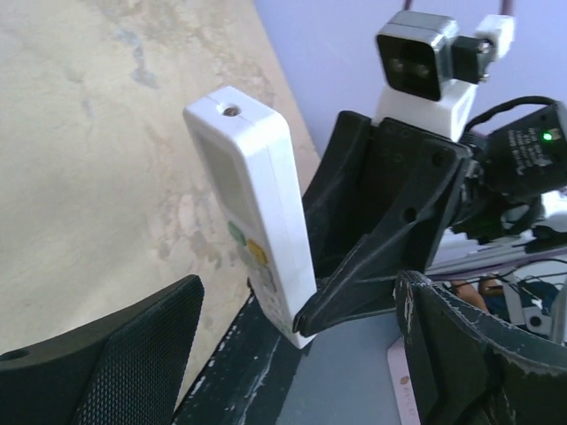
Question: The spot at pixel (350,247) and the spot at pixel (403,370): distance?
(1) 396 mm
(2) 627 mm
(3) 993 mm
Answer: 2

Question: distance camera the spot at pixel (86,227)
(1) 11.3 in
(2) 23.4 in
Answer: 1

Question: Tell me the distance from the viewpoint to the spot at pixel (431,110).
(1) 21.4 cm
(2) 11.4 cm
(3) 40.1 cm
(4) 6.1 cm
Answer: 1

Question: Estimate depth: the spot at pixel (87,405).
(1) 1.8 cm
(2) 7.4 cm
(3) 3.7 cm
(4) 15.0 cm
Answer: 2

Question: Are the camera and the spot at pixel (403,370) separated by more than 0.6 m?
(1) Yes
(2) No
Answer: 1

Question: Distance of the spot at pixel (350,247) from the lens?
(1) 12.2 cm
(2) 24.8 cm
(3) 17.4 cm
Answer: 2

